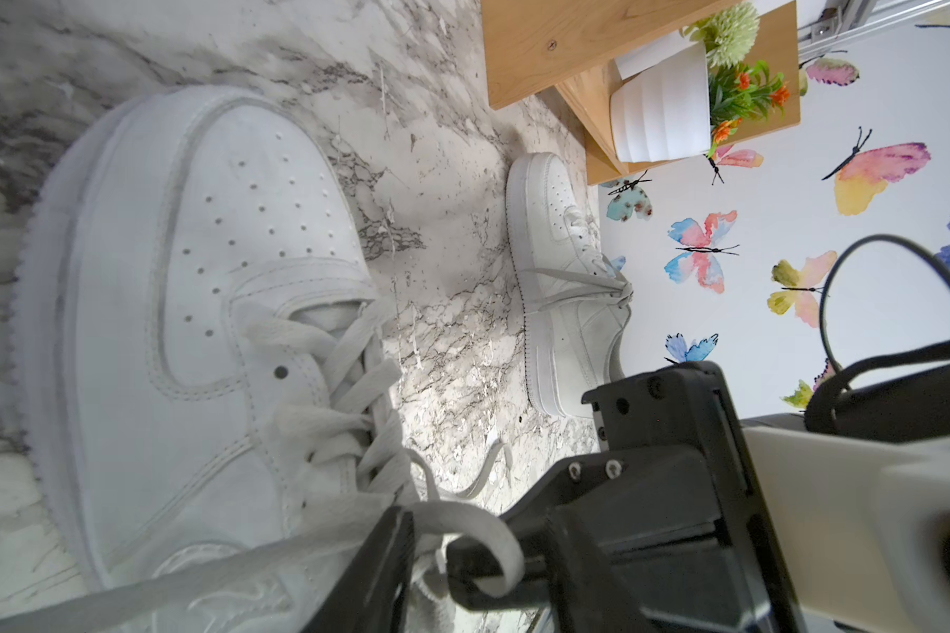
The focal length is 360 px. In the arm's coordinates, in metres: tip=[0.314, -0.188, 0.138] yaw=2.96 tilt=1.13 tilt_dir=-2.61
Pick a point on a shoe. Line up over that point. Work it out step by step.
Shoe: pixel (203, 373)
Going straight down, the gripper lands at: (393, 503)
Gap right in the picture ~ -0.040 m
Gap up in the picture ~ 0.037 m
Picture right, in the arm's axes = (cos(yaw), sin(yaw)) = (cos(2.96), sin(2.96)) = (-0.984, 0.181)
Picture up, in the arm's axes = (-sin(yaw), cos(yaw)) = (-0.181, -0.984)
Move = gap right * picture right + gap up * picture up = -0.040 * (-0.984, 0.181) + 0.037 * (-0.181, -0.984) = (0.033, -0.044) m
Target = tip + move = (0.314, -0.188) + (0.033, -0.044) = (0.347, -0.232) m
Distance to move = sqrt(0.033**2 + (-0.044)**2) = 0.055 m
Lined up before the move (within 0.02 m)? 0.055 >= 0.02, so no
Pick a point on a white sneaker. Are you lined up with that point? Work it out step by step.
White sneaker: pixel (577, 296)
Going straight down, the gripper lands at: (393, 503)
Gap right in the picture ~ 0.268 m
Gap up in the picture ~ 0.117 m
Picture right, in the arm's axes = (cos(yaw), sin(yaw)) = (cos(2.96), sin(2.96)) = (-0.984, 0.181)
Picture up, in the arm's axes = (-sin(yaw), cos(yaw)) = (-0.181, -0.984)
Move = gap right * picture right + gap up * picture up = 0.268 * (-0.984, 0.181) + 0.117 * (-0.181, -0.984) = (-0.285, -0.067) m
Target = tip + move = (0.314, -0.188) + (-0.285, -0.067) = (0.029, -0.255) m
Distance to move = sqrt((-0.285)**2 + (-0.067)**2) = 0.293 m
Lined up (within 0.02 m)? 0.293 >= 0.02, so no
